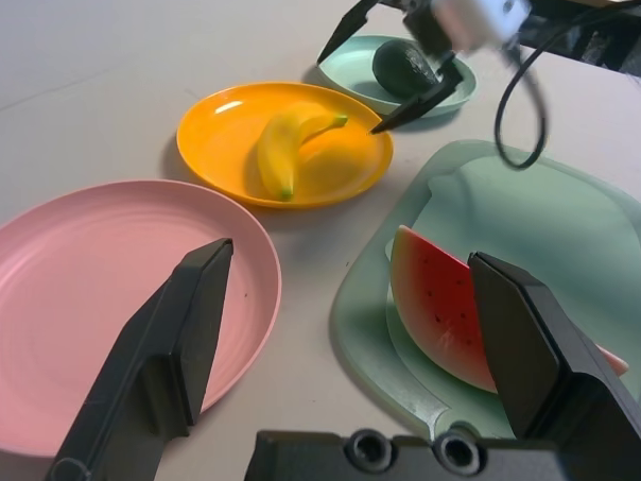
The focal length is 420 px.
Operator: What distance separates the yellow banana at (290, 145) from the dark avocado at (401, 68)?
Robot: 17.8 cm
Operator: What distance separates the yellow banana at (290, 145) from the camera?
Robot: 34.2 cm
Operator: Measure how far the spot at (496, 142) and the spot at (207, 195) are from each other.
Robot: 29.0 cm
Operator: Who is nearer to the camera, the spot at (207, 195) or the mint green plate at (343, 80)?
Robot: The spot at (207, 195)
